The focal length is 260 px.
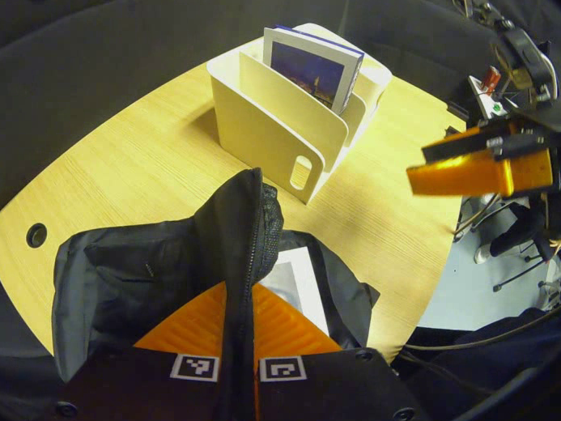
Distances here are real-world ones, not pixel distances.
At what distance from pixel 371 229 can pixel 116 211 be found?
1.490ft

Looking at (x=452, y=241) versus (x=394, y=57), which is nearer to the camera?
(x=452, y=241)

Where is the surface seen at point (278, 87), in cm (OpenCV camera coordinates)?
(0.4, -22.3, 37.3)

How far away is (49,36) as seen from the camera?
184mm

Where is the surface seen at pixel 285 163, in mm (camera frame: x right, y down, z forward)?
(8, -81, 387)

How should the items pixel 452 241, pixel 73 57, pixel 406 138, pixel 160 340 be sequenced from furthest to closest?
pixel 406 138 → pixel 452 241 → pixel 73 57 → pixel 160 340

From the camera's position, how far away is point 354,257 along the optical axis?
417 mm

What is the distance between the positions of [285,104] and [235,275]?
358mm

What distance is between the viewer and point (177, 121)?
50.1cm

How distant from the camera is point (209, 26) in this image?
46.9cm

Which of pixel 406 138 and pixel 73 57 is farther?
pixel 406 138

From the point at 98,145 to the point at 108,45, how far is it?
0.818 ft

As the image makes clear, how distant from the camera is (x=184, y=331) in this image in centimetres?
9.0

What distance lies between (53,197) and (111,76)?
1.031 ft

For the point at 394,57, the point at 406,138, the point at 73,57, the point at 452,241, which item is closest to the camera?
the point at 73,57

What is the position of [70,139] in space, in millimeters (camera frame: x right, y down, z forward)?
(-455, -168, 408)

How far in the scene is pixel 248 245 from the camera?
14.0 cm

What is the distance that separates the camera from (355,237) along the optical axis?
1.426ft

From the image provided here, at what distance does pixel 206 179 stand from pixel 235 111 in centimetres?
15.4

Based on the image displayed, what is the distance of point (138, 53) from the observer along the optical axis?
1.262ft

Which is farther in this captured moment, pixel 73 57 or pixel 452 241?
pixel 452 241

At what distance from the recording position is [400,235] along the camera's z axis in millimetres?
449

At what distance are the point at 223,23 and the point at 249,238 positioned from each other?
675 millimetres
